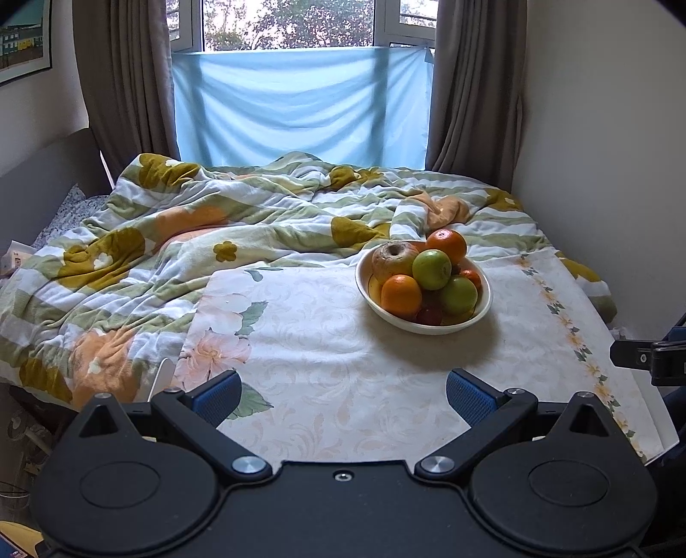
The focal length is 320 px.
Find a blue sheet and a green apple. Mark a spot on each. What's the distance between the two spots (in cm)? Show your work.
Blue sheet: pixel (356, 105), depth: about 136.5 cm
Green apple: pixel (432, 268), depth: about 38.2 cm
Difference in the image plane: about 91.4 cm
Depth difference = 136.5 - 38.2 = 98.3 cm
Distance = sqrt(difference in the image plane^2 + depth difference^2) = sqrt(91.4^2 + 98.3^2) = 134.2 cm
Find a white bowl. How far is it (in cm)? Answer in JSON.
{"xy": [363, 272], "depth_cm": 45.5}
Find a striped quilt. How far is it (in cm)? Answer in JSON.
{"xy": [103, 303], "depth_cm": 67.9}
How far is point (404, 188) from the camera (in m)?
1.125
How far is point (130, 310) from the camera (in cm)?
68.1
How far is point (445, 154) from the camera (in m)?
1.381
